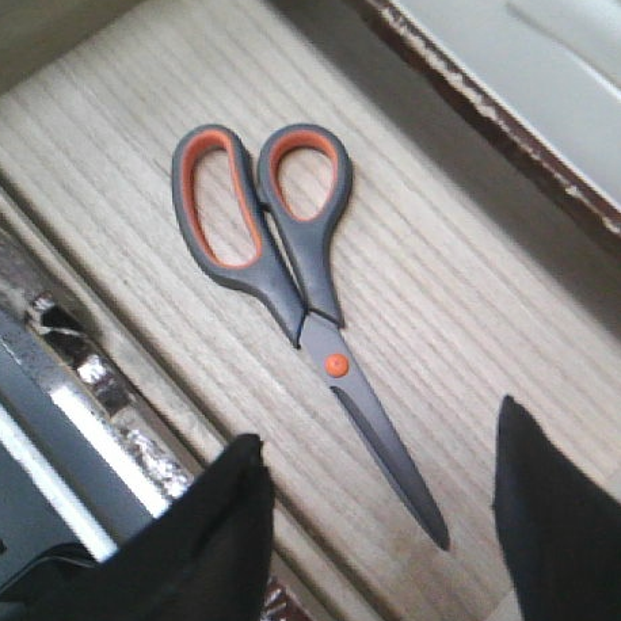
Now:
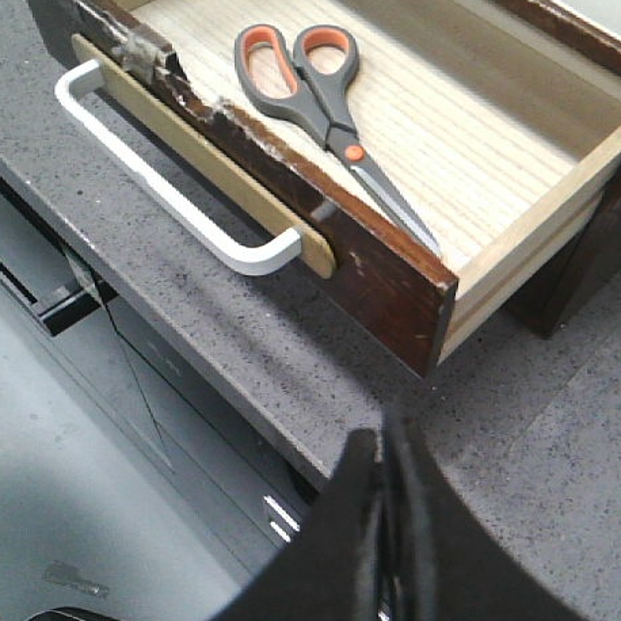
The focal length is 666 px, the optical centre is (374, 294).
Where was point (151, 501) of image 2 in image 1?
hidden
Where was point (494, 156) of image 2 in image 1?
[531, 356]
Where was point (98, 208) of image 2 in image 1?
hidden
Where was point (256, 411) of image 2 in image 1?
hidden
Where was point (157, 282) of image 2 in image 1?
hidden
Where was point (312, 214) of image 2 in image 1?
hidden
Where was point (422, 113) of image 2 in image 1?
[435, 274]
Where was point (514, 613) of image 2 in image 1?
on the gripper
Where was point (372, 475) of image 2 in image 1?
on the gripper
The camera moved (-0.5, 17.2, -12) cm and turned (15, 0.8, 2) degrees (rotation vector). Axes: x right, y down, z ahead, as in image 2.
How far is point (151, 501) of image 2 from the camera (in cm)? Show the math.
Same point in image 1: hidden, so can't triangulate
Depth by eye: about 122.6 cm
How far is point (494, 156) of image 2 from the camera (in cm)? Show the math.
Same point in image 1: (531, 356)
Lens distortion: small
Without the rotation = (531, 356) rotated by (-15, -0.8, -2) degrees = (536, 534)
Disparity in y = 534 - 156 = 378 px
Pixels from centre = 534 - 294 = 240 px
Depth = (focal length * move down - pixels from centre * move ahead) / disparity = (666 * 17.2 - 240 * (-12)) / 378 = (11455.2 - (-2880)) / 378 = 14335.2 / 378 = 37.9 cm
